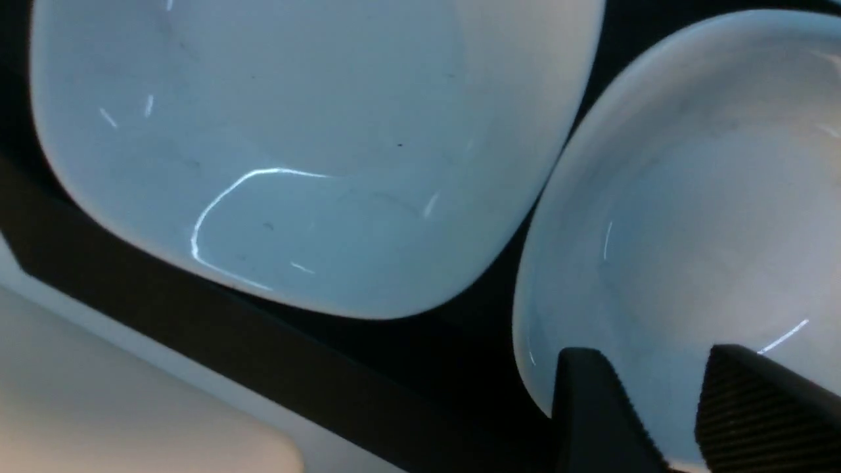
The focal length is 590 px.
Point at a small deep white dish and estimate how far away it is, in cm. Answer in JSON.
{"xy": [305, 143], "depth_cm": 17.5}
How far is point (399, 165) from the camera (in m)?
0.172
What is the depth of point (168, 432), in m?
0.186
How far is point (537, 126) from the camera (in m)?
0.146
